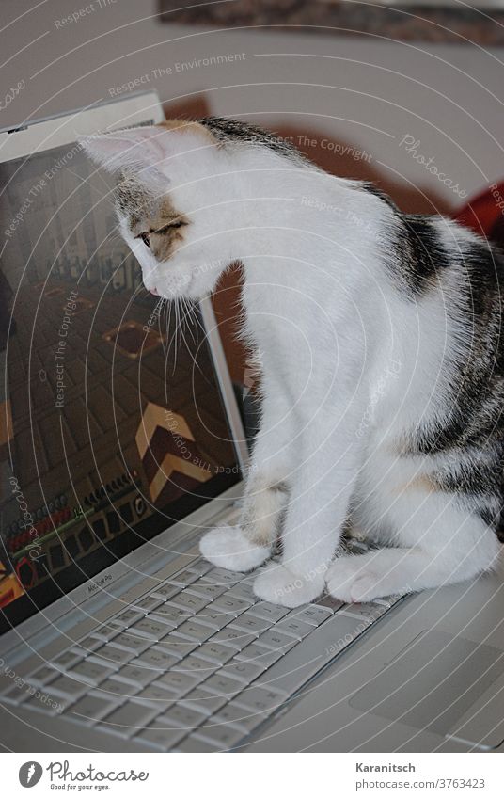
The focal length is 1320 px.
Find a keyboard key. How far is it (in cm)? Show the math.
Pixel: (129, 719)
Edges: (102, 727), (156, 710)
Size in pixels = sqrt((156 - 102)**2 + (727 - 710)**2) = 57 px
Actual size ~ 1.7 cm
Distance = focal length * actual size / size in pixels = 1320 * 1.7 / 57 = 39.4 cm
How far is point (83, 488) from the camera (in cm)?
45.8
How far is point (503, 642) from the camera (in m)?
0.435
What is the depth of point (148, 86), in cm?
47.5
